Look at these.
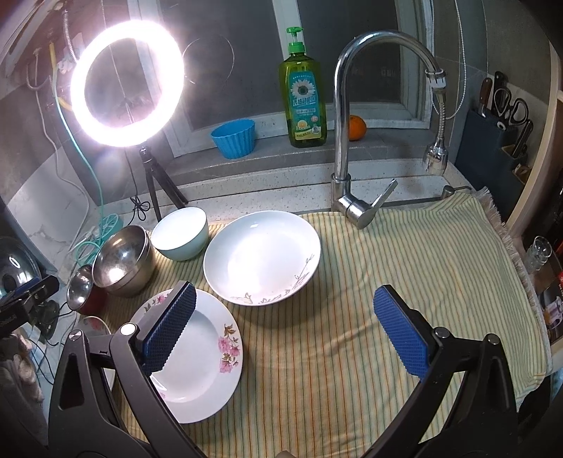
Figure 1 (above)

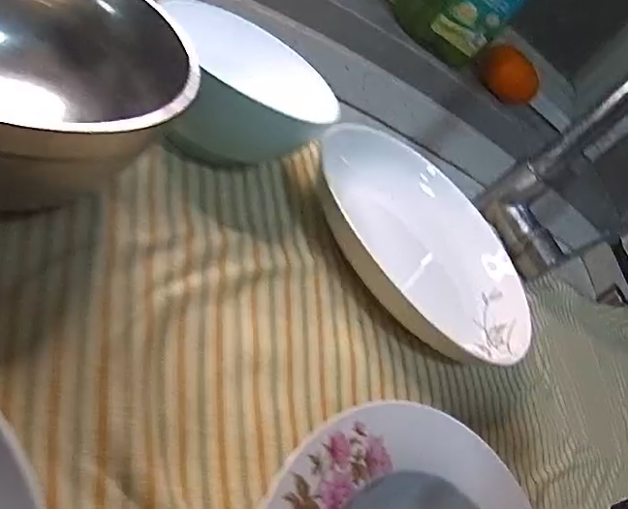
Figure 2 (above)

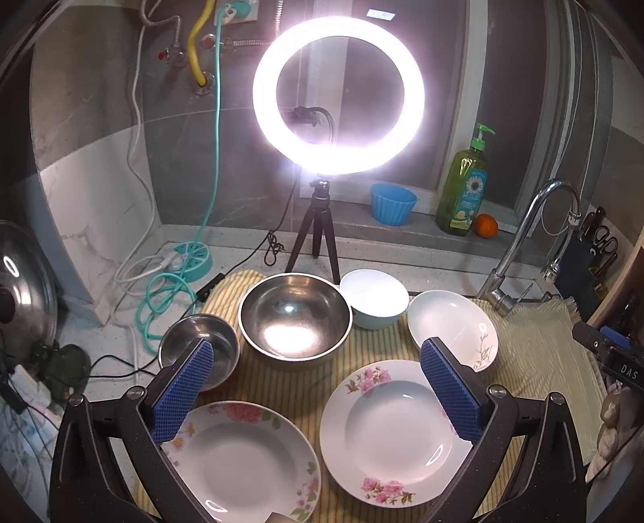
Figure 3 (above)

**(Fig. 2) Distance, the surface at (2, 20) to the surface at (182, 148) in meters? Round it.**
Estimated: 0.12 m.

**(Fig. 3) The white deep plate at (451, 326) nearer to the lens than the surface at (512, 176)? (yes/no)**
Yes.

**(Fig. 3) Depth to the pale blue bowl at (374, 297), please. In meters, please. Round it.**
0.36 m, roughly.

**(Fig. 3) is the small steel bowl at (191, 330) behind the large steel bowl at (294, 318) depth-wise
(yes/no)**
No.

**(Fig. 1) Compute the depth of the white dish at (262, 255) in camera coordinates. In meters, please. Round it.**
About 0.35 m.

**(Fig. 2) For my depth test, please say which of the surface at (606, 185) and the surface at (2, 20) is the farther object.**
The farther one is the surface at (606, 185).

